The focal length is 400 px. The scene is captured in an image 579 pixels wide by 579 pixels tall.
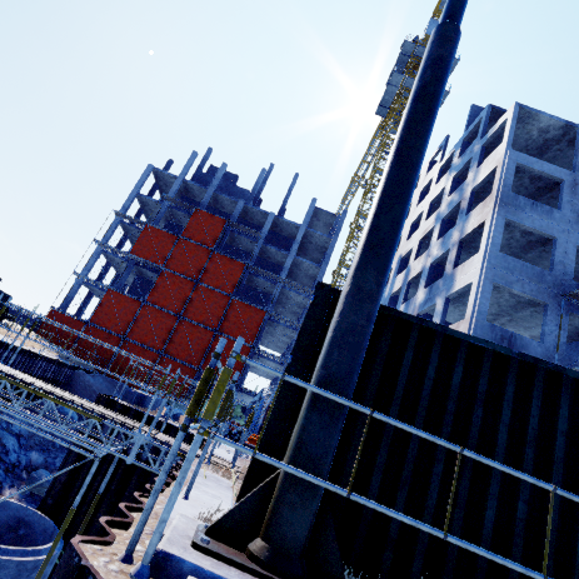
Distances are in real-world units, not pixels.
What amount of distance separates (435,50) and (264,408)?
15.2 meters

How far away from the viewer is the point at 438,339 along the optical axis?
14.3 feet

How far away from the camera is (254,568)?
103 inches

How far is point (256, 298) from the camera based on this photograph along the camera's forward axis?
158ft

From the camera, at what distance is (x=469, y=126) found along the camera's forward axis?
32719mm

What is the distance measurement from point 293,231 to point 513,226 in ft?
95.4

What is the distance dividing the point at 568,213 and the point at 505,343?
9.01 metres

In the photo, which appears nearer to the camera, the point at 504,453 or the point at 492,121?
the point at 504,453

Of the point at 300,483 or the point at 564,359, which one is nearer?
the point at 300,483

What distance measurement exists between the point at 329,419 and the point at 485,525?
77.9 inches

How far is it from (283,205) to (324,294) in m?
53.7

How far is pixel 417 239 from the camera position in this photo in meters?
35.2

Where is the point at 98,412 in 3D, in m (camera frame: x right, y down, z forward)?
(-3.96, 2.50, 8.24)

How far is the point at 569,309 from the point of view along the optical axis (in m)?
20.9

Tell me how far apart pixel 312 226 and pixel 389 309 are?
196 feet

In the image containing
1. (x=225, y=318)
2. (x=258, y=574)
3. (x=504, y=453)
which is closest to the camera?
(x=258, y=574)

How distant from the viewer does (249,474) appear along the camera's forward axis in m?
3.90

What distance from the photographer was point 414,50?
39276mm

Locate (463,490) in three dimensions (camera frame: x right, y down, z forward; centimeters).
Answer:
(158, 183, 386)

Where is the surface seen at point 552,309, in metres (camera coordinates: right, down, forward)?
(13.11, 0.92, 20.80)

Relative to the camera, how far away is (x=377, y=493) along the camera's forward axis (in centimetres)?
386

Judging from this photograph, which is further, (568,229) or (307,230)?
(307,230)

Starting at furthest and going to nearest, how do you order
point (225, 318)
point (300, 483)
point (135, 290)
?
point (135, 290) → point (225, 318) → point (300, 483)
